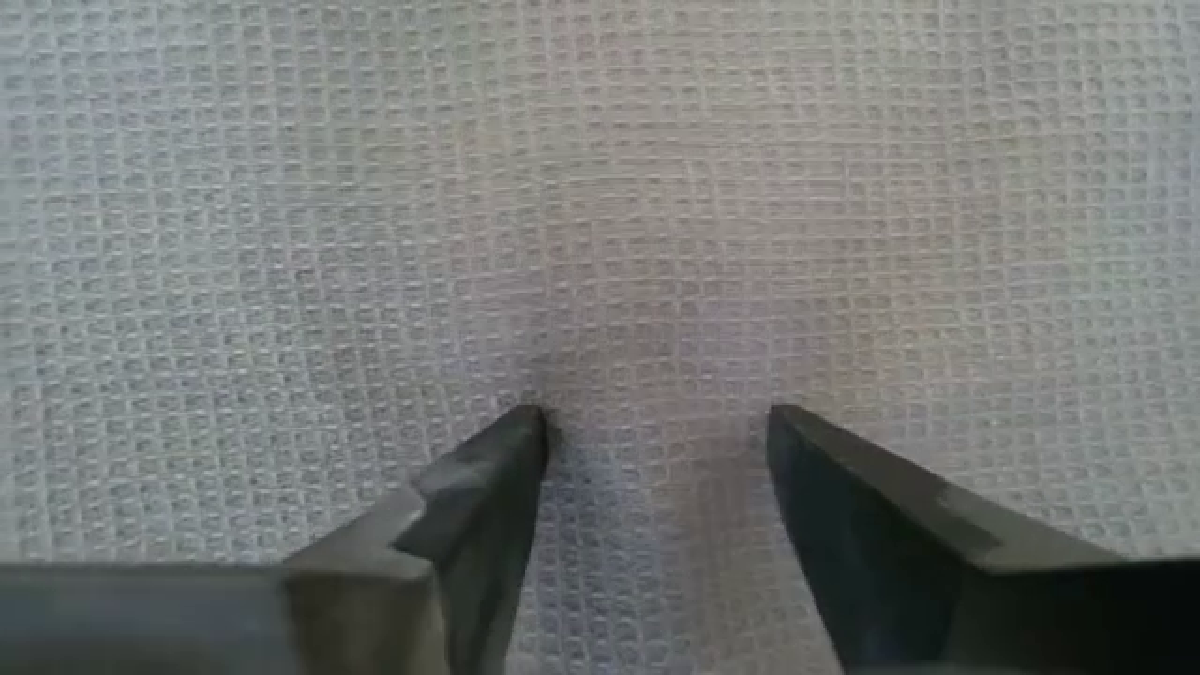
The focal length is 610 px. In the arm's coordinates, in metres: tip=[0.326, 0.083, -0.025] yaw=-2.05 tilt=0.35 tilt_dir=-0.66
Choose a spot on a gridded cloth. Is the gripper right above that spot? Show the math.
Gridded cloth: at (389, 216)
Where the gripper would land: (657, 440)
Error right in the picture ≈ -0.048 m
Error up in the picture ≈ 0.039 m
Picture right, in the arm's axes = (cos(yaw), sin(yaw)) = (cos(-2.05), sin(-2.05)) = (-0.461, -0.887)
Picture up, in the arm's axes = (-sin(yaw), cos(yaw)) = (0.887, -0.461)
Move = error right · picture right + error up · picture up = -0.048 · (-0.461, -0.887) + 0.039 · (0.887, -0.461) = (0.057, 0.025) m
New position = tip + move = (0.326, 0.083) + (0.057, 0.025) = (0.383, 0.108) m
Length of the move = √(0.057² + 0.025²) = 0.062 m
Lined up (within 0.02 m)? 0.062 ≥ 0.02, so no
